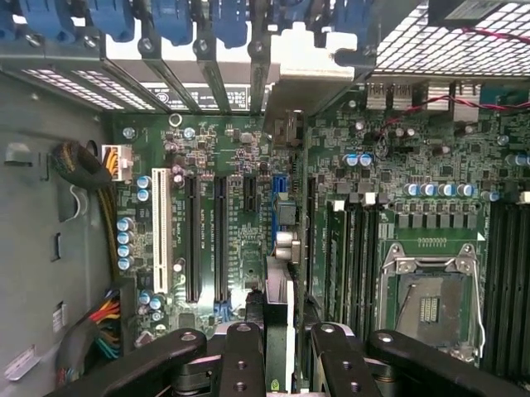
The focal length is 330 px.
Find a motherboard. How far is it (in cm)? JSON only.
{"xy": [396, 196], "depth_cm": 23.8}
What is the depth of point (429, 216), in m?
0.234
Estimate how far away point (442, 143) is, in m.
0.237
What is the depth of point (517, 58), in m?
0.166
